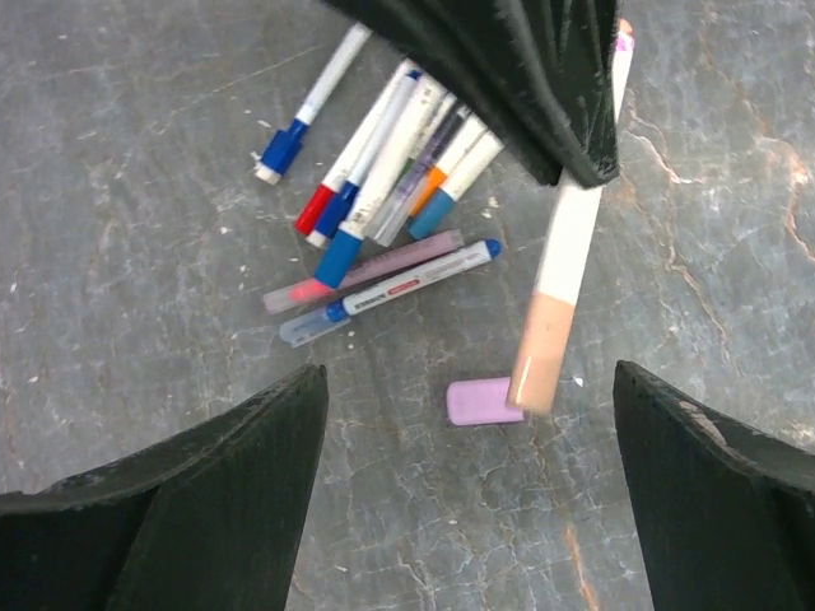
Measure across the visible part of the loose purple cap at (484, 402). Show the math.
Physical span ≈ 2.4 cm
Edge pixels: (482, 380), (486, 424)
Span in pixels = √((486 - 482)² + (424 - 380)²) = 44 px
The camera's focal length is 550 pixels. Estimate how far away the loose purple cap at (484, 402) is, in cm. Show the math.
Depth = focal length × physical span / span in pixels = 550 × 2.4 / 44 = 30.0 cm
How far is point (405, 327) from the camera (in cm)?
31.5
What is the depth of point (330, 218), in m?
0.31
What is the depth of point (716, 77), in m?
0.30
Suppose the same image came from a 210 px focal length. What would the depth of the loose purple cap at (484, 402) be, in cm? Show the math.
Depth = focal length × physical span / span in pixels = 210 × 2.4 / 44 = 11.5 cm
